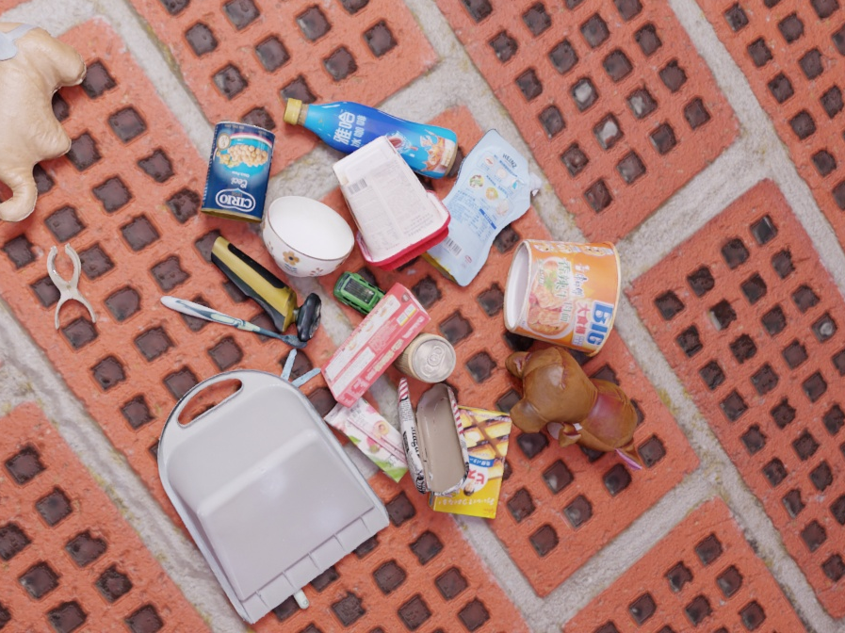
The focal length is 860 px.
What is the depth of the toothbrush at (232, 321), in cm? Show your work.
Edges: (160, 299), (305, 343)
Physical size parallel to the image plane ≈ 18.9 cm
Size in pixels = sqrt((305 - 160)^2 + (343 - 299)^2) = 152 px
Distance = focal length * physical size / size in pixels = 860 * 18.9 / 152 = 106.9 cm
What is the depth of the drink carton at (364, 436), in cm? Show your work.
Edges: (334, 407), (407, 471)
Physical size parallel to the image plane ≈ 12.5 cm
Size in pixels = sqrt((407 - 334)^2 + (471 - 407)^2) = 97 px
Distance = focal length * physical size / size in pixels = 860 * 12.5 / 97 = 110.8 cm
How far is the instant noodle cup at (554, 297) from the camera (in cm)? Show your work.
Edges: (504, 297), (619, 297)
Physical size parallel to the image plane ≈ 14.7 cm
Size in pixels = 619 - 504 = 115 px
Distance = focal length * physical size / size in pixels = 860 * 14.7 / 115 = 109.9 cm
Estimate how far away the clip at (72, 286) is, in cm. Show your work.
Edges: (48, 251), (60, 325)
Physical size parallel to the image plane ≈ 9.0 cm
Size in pixels = sqrt((60 - 48)^2 + (325 - 251)^2) = 75 px
Distance = focal length * physical size / size in pixels = 860 * 9.0 / 75 = 103.2 cm
